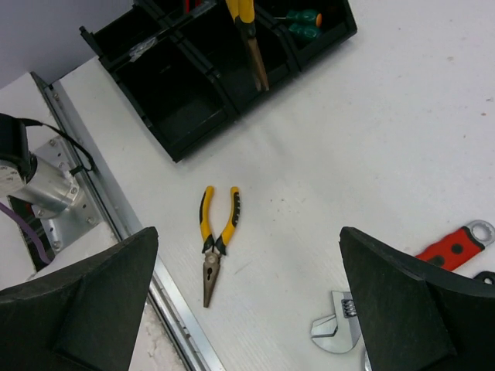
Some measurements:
How close are the fingertips to the red-handled wrench near (452, 247), distance-wise, in inches? Round it. Reply in plain English.
Around 13 in, I'd say.
How far must the end effector move forward until its tips are level with the silver adjustable wrench near (334, 328), in inches? Round it. Reply in plain English.
Close to 1 in.
Where's the silver adjustable wrench near (334, 328) relative to the claw, left or right? Reply in plain English.
Looks like right.
